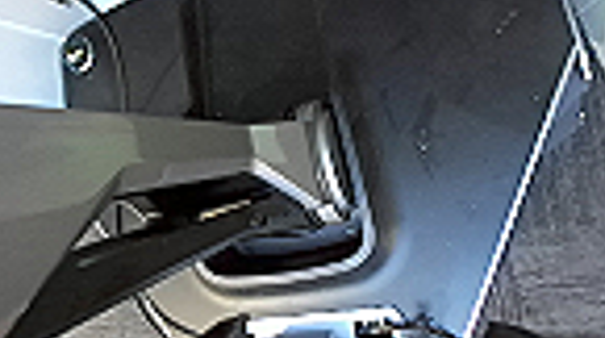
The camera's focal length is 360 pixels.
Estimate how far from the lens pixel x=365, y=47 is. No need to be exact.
about 0.40m
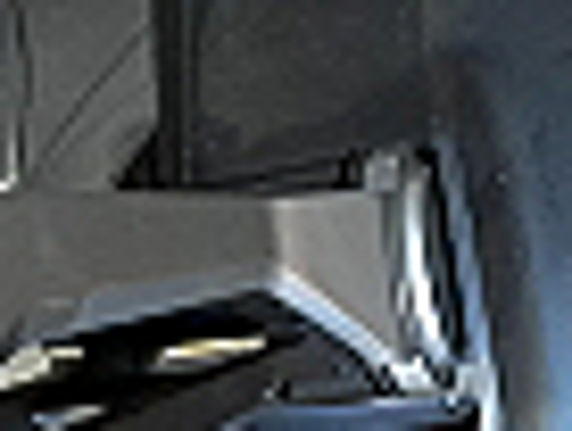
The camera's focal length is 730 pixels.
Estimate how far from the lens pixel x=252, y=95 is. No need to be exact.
about 0.49m
